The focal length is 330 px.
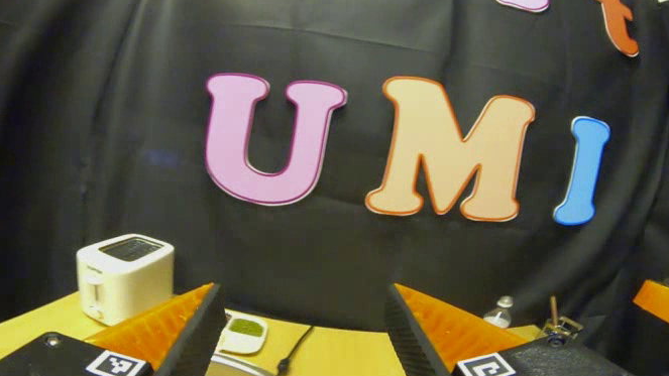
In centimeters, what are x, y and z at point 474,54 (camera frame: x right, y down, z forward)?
(30.7, -30.7, 58.5)

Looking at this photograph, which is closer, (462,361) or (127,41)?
(462,361)

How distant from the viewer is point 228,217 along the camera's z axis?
66.4 cm

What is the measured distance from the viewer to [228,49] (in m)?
0.631

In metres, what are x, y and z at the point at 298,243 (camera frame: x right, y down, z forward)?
(-0.073, 0.132, 0.658)

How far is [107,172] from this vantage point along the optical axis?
0.636 metres

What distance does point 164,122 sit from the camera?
65.6 centimetres

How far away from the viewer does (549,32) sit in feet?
1.860

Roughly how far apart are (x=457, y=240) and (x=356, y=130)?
334mm

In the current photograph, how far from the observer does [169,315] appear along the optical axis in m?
0.110

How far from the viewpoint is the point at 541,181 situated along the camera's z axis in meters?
0.606

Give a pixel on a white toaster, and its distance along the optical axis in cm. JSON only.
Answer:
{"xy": [124, 275], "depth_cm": 43.4}

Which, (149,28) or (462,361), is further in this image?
(149,28)

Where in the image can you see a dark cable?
(285, 362)

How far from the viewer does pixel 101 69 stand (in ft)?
1.985

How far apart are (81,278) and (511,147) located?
0.863 m

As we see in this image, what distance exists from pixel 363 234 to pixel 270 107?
35.3 cm

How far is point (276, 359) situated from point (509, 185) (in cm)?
58.7

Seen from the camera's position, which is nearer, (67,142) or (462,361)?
(462,361)

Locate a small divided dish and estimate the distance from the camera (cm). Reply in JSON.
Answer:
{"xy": [245, 331], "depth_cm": 57.1}
